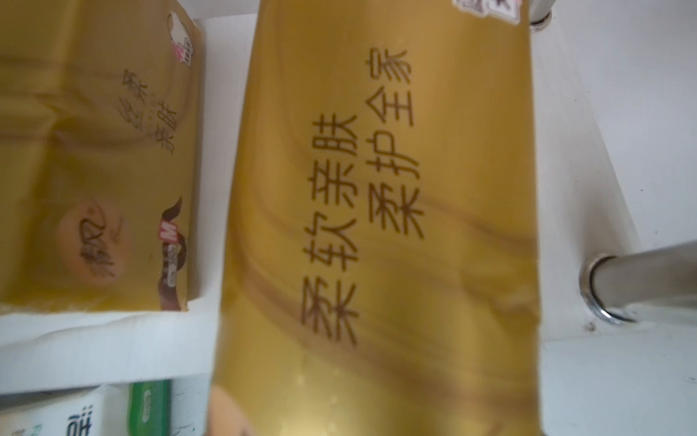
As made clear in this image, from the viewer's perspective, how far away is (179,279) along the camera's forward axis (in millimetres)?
131

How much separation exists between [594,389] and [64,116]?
0.29m

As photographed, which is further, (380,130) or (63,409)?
(63,409)

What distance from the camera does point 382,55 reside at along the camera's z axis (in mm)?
69

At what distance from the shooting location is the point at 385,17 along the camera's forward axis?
71mm

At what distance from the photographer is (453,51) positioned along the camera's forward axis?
70 mm

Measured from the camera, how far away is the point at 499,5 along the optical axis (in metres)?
0.07

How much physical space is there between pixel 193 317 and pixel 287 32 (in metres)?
0.13

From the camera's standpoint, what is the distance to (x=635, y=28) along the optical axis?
0.25m

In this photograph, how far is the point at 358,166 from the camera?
0.07m

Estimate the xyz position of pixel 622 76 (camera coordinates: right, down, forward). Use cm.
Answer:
(25.2, -12.2, 23.9)

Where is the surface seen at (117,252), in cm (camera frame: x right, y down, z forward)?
(-8.1, 1.1, 10.5)

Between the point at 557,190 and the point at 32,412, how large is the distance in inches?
10.62

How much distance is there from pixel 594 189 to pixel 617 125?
0.480 feet

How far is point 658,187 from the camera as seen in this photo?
208mm

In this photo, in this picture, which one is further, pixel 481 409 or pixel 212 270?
pixel 212 270

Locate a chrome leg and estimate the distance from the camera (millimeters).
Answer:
(654, 281), 99 millimeters

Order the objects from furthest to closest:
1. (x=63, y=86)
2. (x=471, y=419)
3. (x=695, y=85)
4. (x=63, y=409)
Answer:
(x=695, y=85), (x=63, y=409), (x=63, y=86), (x=471, y=419)
